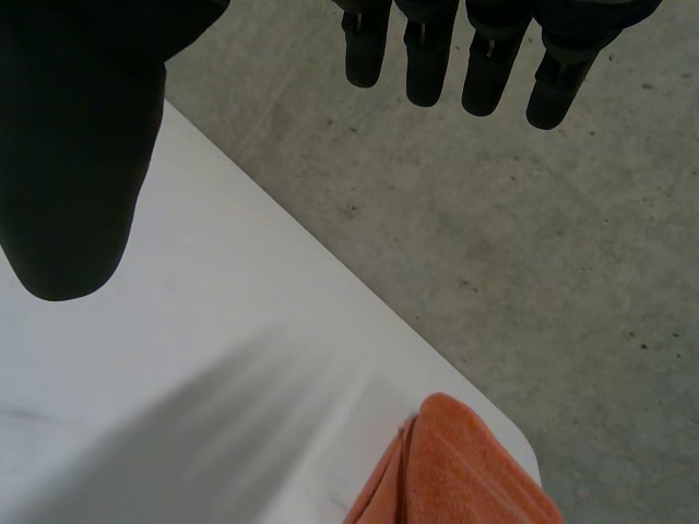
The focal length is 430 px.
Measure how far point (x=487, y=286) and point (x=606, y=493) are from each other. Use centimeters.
35.6 cm

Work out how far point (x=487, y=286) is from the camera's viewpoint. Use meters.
0.630 m

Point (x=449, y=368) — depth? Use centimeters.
64.8 cm

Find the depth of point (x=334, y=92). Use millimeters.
646 mm

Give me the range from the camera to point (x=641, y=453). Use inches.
23.9 in

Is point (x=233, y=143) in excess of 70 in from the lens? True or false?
false

